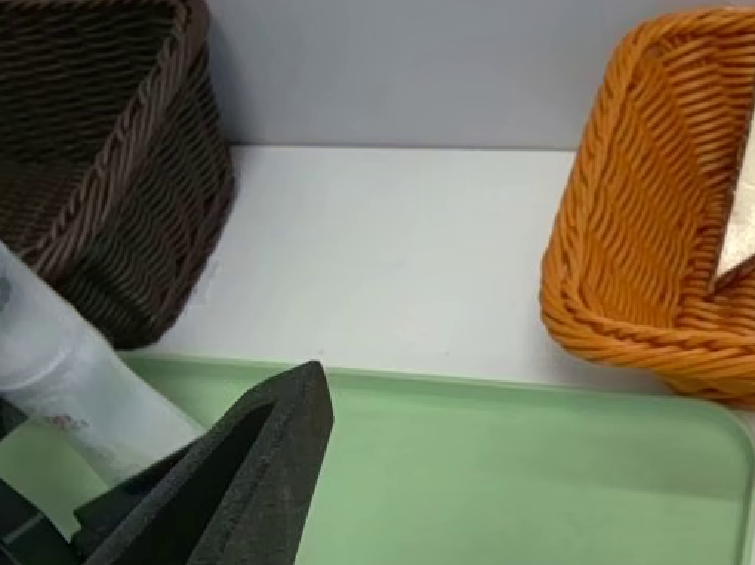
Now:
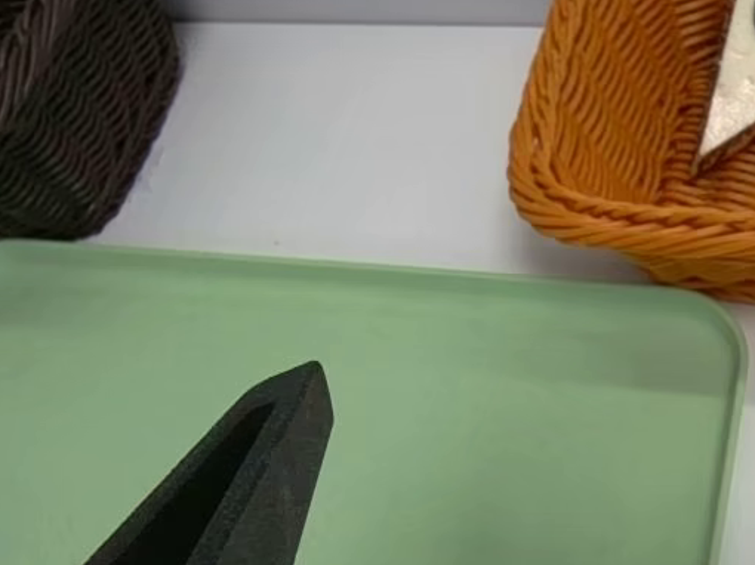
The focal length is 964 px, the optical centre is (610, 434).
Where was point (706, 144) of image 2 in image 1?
[722, 266]
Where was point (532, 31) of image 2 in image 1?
[564, 158]
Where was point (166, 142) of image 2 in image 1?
[221, 257]
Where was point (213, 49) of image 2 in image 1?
[268, 171]
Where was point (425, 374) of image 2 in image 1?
[459, 477]
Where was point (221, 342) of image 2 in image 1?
hidden
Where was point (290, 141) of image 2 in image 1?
[336, 256]
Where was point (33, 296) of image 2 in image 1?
hidden
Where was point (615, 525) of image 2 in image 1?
out of view
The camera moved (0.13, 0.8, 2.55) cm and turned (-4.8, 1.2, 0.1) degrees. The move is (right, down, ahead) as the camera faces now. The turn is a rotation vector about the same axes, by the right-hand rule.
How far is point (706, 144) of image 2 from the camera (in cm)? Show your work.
Match in image 1: (722, 266)
Lens distortion: small
Without the rotation = (722, 266) rotated by (4.8, -1.2, -0.1) degrees = (703, 182)
Disparity in y = 182 - 144 = 38 px
Pixels from centre = 182 - 434 = -252 px
Depth = (focal length × move down - pixels from centre × move ahead) / disparity = (964 × 0.8 - (-252) × 2.55) / 38 = (771.2 - (-642.6)) / 38 = 1413.8 / 38 = 37.2 cm
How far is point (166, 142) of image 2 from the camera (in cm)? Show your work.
Match in image 1: (221, 257)
Lens distortion: small
Without the rotation = (221, 257) rotated by (4.8, -1.2, -0.1) degrees = (189, 171)
Disparity in y = 171 - 142 = 29 px
Pixels from centre = 171 - 434 = -263 px
Depth = (focal length × move down - pixels from centre × move ahead) / disparity = (964 × 0.8 - (-263) × 2.55) / 29 = (771.2 - (-670.65)) / 29 = 1441.85 / 29 = 49.7 cm
